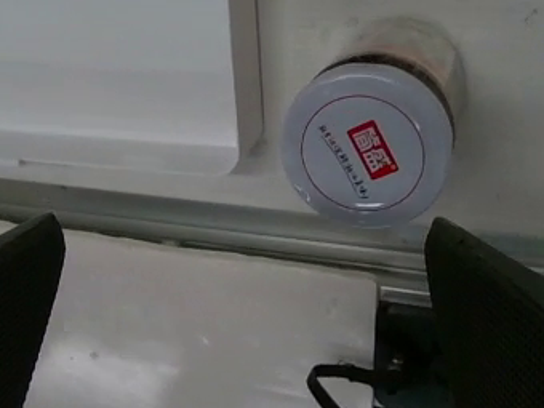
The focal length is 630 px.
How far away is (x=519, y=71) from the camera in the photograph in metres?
0.282

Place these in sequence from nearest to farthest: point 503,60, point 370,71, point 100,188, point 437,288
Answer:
1. point 437,288
2. point 370,71
3. point 503,60
4. point 100,188

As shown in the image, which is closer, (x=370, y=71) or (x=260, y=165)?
(x=370, y=71)

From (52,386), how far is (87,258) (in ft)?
0.437

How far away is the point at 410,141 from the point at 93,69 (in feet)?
0.679

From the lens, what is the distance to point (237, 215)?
370 mm

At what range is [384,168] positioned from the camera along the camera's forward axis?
0.221m

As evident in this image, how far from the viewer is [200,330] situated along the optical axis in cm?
40.9

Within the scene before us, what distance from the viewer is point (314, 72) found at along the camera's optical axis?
314mm

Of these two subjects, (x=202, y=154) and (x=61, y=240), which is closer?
(x=61, y=240)

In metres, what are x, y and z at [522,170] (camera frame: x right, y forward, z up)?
(0.121, 0.302, 0.016)

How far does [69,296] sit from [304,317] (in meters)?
0.169

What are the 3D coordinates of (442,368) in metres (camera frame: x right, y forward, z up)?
(0.097, 0.362, -0.093)

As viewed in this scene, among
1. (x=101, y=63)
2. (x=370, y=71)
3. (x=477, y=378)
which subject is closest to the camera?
(x=477, y=378)

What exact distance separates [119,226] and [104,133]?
0.227ft

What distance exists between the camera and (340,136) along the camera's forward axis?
0.221 metres

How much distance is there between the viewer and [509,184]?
1.009 feet

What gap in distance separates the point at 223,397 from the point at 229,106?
8.06 inches

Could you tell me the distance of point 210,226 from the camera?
0.380 m

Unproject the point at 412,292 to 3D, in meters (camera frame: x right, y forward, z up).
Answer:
(0.078, 0.353, -0.048)

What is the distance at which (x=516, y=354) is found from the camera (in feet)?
0.319

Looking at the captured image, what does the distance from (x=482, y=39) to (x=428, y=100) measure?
93 millimetres

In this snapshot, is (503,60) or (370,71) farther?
(503,60)
